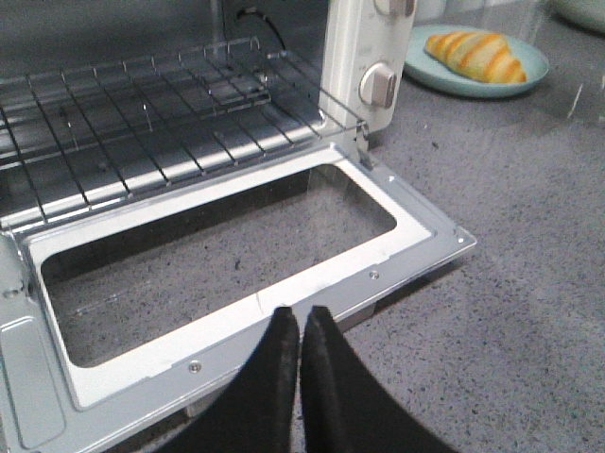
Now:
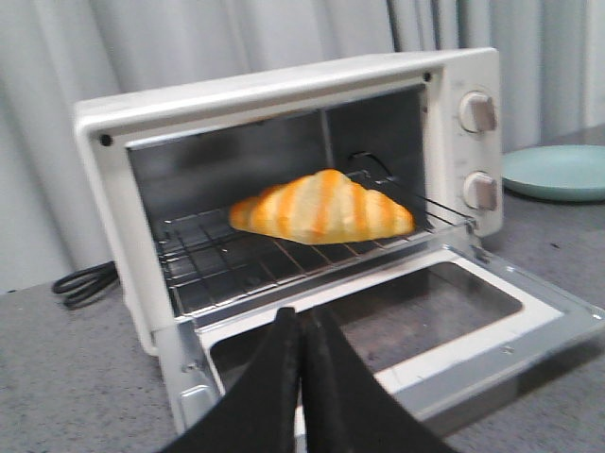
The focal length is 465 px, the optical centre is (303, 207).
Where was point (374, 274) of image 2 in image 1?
[251, 174]
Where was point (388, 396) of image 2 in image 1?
on the gripper
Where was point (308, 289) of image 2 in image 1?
[173, 187]
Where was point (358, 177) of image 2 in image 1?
[247, 47]
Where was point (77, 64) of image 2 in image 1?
out of view
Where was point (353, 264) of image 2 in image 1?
[228, 159]
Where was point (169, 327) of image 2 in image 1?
out of view
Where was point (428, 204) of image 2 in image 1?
[321, 96]
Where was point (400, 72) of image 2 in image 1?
out of view
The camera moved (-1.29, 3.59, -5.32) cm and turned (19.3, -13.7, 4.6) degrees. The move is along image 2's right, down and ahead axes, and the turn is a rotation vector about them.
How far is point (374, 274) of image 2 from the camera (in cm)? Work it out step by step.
Match in image 1: (251, 174)
Lens distortion: small
Corrected for the turn = (251, 174) rotated by (-19.3, 13.7, -4.6) degrees = (368, 334)
Disparity in y = 334 - 274 = 60 px
Pixels from centre = 334 - 207 = 127 px
Depth = (focal length * move down - pixels from centre * move ahead) / disparity = (465 * 3.59 - 127 * (-5.32)) / 60 = (1669.35 - (-675.64)) / 60 = 2344.99 / 60 = 39.1 cm
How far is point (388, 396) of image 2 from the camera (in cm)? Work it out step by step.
Match in image 1: it moves with the camera, so can't triangulate
Estimated depth: about 7.5 cm
